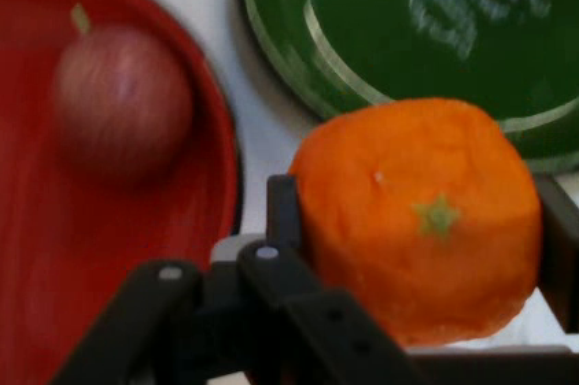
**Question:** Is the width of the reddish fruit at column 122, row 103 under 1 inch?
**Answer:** No

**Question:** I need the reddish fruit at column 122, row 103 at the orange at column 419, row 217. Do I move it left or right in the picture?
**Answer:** right

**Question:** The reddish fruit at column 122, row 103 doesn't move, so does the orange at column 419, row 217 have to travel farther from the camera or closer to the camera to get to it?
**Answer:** farther

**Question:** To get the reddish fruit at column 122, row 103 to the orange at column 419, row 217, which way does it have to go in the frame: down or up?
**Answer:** down

